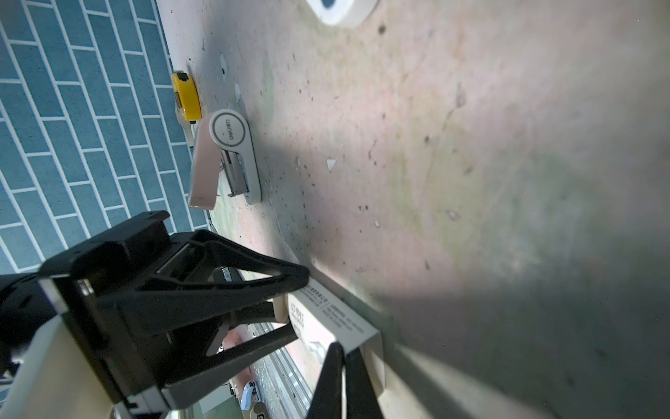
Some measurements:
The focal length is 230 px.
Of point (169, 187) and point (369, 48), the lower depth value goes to point (369, 48).
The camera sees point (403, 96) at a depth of 2.4 inches.
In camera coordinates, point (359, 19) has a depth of 2.5 inches.
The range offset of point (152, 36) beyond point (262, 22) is 17.2 inches.
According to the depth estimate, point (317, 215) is 4.5 inches from the camera.
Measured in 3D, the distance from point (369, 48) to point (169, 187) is 28.9 inches.
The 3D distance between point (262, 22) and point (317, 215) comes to 3.7 inches.
